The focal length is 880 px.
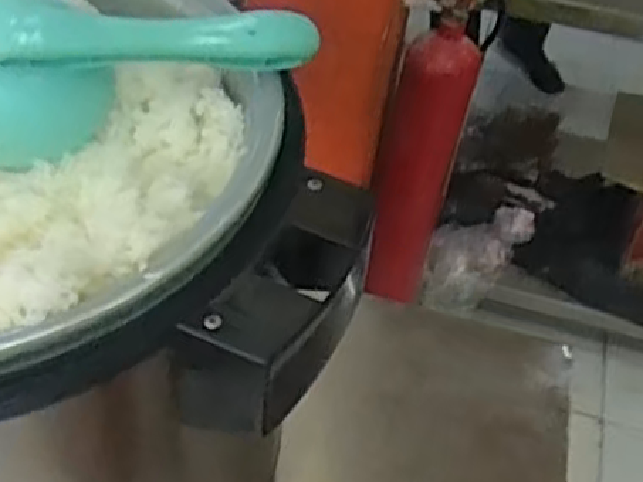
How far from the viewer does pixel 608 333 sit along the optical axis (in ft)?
6.020

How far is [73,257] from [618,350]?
1634 millimetres

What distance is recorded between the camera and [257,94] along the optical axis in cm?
48.0

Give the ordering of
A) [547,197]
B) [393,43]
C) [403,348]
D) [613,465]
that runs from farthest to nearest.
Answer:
[547,197]
[613,465]
[393,43]
[403,348]

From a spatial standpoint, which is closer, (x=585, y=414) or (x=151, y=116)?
(x=151, y=116)

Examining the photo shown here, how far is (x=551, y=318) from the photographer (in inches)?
73.46

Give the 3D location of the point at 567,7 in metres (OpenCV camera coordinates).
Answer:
(0.380, -0.362, 1.370)

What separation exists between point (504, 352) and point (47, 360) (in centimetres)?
51.8

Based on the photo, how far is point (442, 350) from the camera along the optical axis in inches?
29.98

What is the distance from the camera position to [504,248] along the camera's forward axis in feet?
6.449

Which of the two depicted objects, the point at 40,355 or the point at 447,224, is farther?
the point at 447,224

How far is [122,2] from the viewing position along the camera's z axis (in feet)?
1.861

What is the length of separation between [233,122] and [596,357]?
1476 millimetres

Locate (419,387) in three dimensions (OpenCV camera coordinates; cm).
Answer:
(8.0, 12.1, 73.2)

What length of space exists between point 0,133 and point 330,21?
0.880m

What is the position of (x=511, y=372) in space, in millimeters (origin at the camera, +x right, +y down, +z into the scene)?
(162, 112, 762)

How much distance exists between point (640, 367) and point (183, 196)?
1.592 metres

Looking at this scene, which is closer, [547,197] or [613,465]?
[613,465]

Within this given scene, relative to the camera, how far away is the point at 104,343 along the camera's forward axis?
1.149ft

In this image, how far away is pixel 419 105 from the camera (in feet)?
4.918

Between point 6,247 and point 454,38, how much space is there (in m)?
0.997

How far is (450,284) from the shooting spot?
1822 mm

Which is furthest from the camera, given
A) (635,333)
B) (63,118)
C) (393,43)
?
(635,333)
